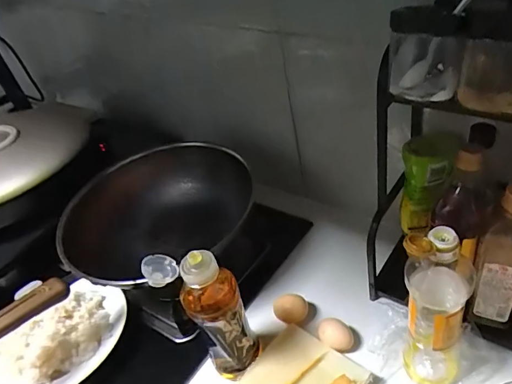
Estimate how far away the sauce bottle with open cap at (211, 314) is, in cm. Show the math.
Edge pixels: (148, 255), (242, 375)
Actual span ≈ 19.1 cm
Span in the image = √((242 - 148)² + (375 - 255)²) = 152 px
Focal length ≈ 410 px
Depth = focal length × actual span / span in the image = 410 × 19.1 / 152 = 51.5 cm
